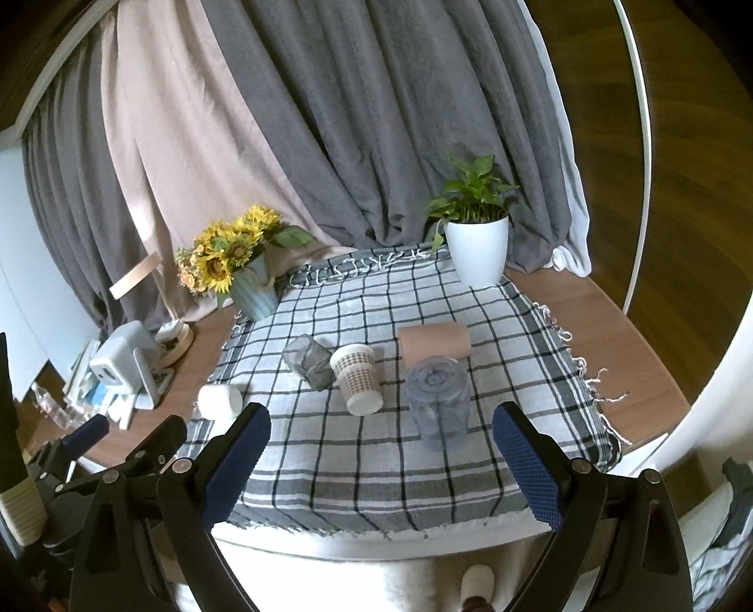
The houndstooth paper cup at <359, 378> width?
2.3 inches wide.
Guess the length of the houndstooth paper cup at <359, 378>.
Somewhere around 4.3 inches.
How far is the tan cup at <434, 342> from me, looking through this camera?
I'd say 16.9 inches.
Quick check: how far is the tan cup at <434, 342> from the houndstooth paper cup at <359, 378>?
approx 4.8 inches
